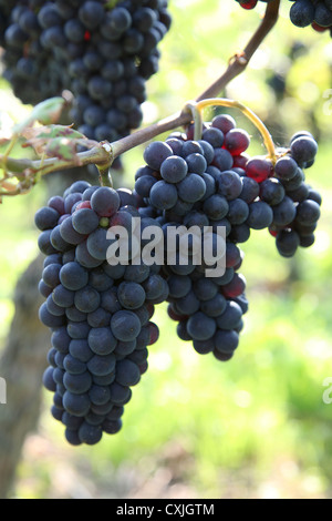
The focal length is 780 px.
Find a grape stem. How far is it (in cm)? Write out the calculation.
Pixel: (245, 113)
Endpoints: (201, 100), (273, 143)
Size in pixels = √((273 - 201)² + (143 - 100)²) = 84 px
Real size ≈ 5.1 cm
Distance from the camera = focal length × real size / size in pixels = 780 × 5.1 / 84 = 47.4 cm
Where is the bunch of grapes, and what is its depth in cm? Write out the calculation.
Pixel: (133, 287)
Endpoints: (44, 385), (301, 132)
Size in pixels = √((301 - 44)² + (385 - 132)²) = 361 px
Real size ≈ 21.1 cm
Distance from the camera = focal length × real size / size in pixels = 780 × 21.1 / 361 = 45.6 cm
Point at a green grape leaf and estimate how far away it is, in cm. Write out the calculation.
Pixel: (55, 141)
Endpoints: (22, 135), (94, 145)
Size in pixels = √((94 - 22)² + (145 - 135)²) = 73 px
Real size ≈ 3.6 cm
Distance from the camera = focal length × real size / size in pixels = 780 × 3.6 / 73 = 38.5 cm
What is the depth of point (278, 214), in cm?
47.7
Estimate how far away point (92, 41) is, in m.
0.568
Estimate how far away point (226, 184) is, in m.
0.449
